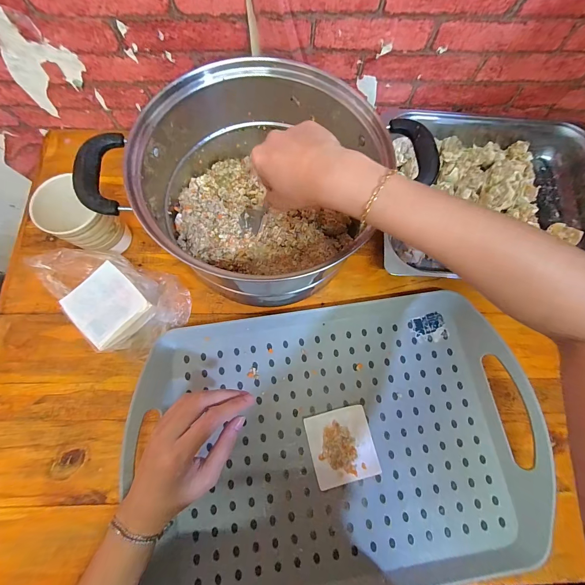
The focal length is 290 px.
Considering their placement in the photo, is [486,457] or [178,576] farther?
[486,457]

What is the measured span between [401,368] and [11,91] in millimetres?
649

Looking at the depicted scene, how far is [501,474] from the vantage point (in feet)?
1.08

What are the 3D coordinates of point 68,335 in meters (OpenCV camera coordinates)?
(-0.284, 0.055, 0.368)

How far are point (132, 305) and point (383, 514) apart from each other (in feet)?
1.24

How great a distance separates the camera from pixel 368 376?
36.4cm

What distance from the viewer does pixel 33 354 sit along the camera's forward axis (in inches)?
14.28

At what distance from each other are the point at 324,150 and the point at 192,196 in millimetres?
226

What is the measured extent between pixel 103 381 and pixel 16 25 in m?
0.41

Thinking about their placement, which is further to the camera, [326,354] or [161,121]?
[326,354]

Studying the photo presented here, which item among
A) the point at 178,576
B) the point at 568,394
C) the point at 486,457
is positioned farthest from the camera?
the point at 486,457

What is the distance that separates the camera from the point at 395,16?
327mm

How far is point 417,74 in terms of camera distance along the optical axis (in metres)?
0.39

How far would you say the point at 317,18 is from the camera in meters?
0.33

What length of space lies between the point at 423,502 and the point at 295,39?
0.56m

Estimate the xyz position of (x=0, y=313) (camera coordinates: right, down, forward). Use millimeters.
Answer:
(-381, 28, 378)

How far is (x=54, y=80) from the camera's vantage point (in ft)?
1.25

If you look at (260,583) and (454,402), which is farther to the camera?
(454,402)

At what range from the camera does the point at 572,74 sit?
1.284 feet

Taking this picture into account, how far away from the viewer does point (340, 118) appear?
33.7cm

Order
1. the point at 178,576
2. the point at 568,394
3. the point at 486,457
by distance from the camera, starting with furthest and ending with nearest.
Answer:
1. the point at 486,457
2. the point at 178,576
3. the point at 568,394

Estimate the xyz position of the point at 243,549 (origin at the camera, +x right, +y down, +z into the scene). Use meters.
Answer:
(-0.052, 0.274, 0.310)

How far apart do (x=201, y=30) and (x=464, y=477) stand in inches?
23.54
